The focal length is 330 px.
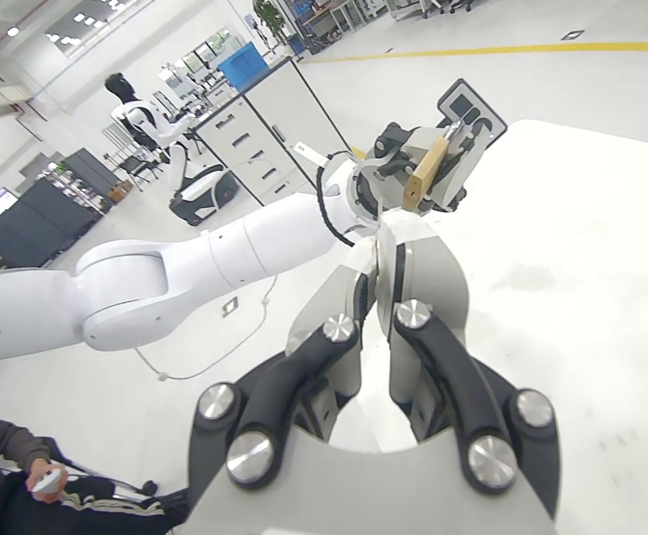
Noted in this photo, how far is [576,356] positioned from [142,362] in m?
2.693

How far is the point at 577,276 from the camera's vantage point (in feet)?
1.271

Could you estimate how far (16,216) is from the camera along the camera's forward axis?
4532 mm

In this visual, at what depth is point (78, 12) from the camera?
512.9 centimetres

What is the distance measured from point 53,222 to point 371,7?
19.283 ft

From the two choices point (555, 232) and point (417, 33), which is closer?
point (555, 232)

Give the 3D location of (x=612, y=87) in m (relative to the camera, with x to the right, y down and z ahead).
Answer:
(1.464, -0.904, 1.376)

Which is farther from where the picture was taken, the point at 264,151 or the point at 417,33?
the point at 417,33

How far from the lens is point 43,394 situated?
2.975 metres

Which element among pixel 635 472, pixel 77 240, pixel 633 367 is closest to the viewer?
pixel 635 472

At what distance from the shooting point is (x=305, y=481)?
0.061 m

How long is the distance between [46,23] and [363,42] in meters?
5.195

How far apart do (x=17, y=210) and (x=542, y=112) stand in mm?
6101

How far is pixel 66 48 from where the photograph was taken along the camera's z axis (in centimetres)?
537.1

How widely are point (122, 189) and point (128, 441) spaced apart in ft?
15.849

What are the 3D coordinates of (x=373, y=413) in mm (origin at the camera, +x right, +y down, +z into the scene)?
(72, 199, 464)

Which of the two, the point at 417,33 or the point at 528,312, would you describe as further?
the point at 417,33

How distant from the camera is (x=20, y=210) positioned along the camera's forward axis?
14.955ft

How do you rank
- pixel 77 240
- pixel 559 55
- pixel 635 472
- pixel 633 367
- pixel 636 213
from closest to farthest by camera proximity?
pixel 635 472 → pixel 633 367 → pixel 636 213 → pixel 559 55 → pixel 77 240

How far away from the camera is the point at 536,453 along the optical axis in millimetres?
61

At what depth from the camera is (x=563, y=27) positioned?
1.971 meters

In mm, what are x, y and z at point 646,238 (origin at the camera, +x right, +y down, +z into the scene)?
(407, -34, 356)

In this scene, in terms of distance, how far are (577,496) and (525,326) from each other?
18.1cm
